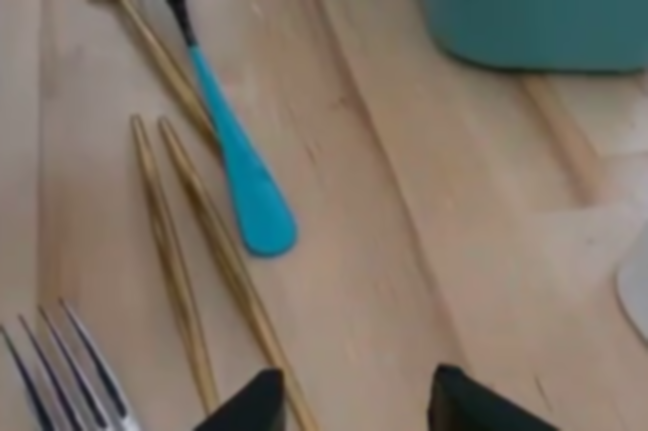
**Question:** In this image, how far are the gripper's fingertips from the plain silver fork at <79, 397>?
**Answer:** 11.7 cm

